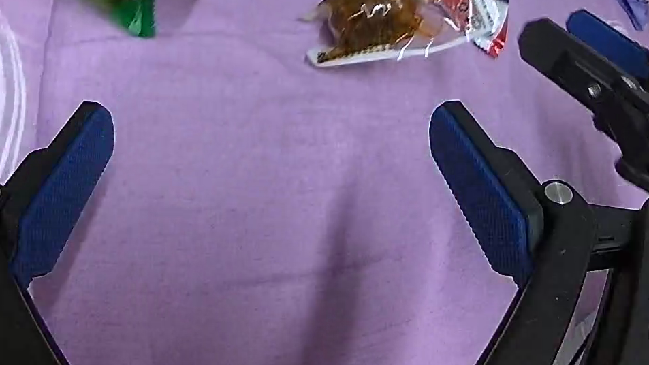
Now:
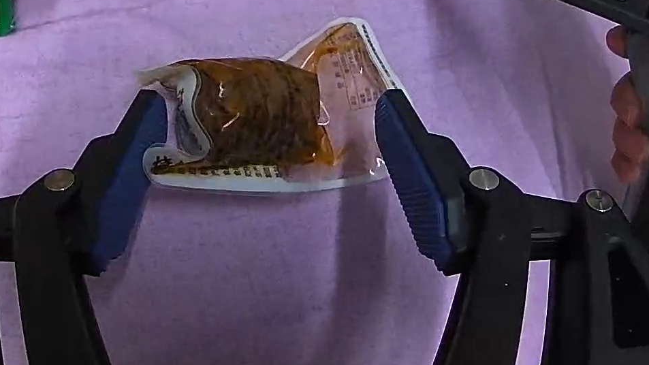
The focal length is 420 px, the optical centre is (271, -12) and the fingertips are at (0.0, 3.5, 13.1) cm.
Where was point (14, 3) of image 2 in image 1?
[153, 15]
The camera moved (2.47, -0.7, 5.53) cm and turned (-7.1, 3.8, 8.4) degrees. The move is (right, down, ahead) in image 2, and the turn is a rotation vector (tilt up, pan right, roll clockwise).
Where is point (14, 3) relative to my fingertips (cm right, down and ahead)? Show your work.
Match in image 1: (153, 15)
Lens distortion: too large to triangulate
Estimated depth ≈ 12.9 cm
Right of the camera ≈ -9.1 cm
Down from the camera ≈ 0.5 cm
Offset = (right, down, depth) − fingertips = (-9.1, 0.5, 12.9) − (0.0, 3.5, 13.1) = (-9.1, -3.0, -0.2) cm
Between the fingers? no
